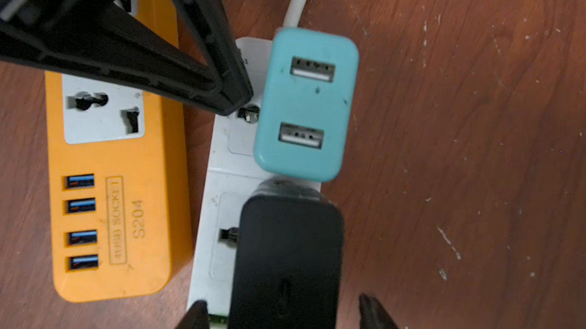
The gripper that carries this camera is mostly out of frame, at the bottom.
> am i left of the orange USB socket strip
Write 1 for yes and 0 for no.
0
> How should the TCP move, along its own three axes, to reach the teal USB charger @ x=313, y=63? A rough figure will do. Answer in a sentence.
Move the gripper 6 millimetres to the right, 66 millimetres up and 30 millimetres forward.
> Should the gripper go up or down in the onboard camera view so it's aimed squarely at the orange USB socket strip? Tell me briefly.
Up in the wrist-cam view.
